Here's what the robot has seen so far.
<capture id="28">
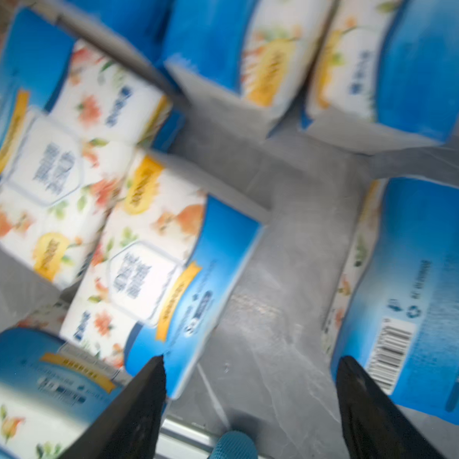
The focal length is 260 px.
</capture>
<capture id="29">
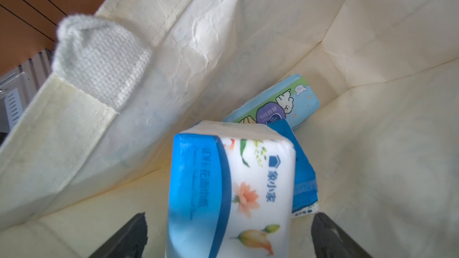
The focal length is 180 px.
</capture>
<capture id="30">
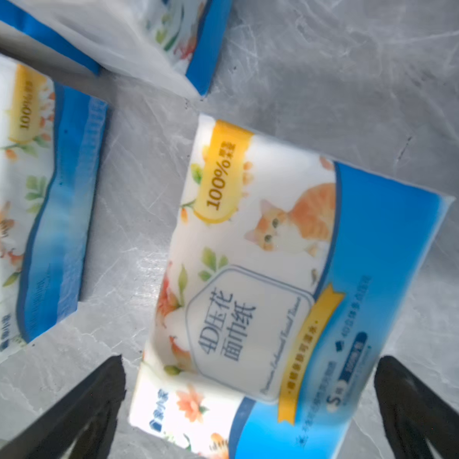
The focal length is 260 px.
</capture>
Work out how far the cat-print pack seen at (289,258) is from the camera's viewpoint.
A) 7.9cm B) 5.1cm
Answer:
A
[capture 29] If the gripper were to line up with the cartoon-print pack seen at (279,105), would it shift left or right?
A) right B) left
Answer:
A
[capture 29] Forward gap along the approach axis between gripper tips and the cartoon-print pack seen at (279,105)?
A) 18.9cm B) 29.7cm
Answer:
A
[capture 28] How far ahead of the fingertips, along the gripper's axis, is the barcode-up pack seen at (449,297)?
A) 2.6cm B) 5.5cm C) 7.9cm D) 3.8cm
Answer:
B
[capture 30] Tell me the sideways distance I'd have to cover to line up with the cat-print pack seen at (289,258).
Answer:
1.1cm to the right
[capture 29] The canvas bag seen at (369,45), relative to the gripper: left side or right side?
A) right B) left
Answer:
A
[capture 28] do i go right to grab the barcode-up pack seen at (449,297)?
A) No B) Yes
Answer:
B
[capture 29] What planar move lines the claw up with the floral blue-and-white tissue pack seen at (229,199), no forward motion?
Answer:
0.1cm to the left and 1.5cm up
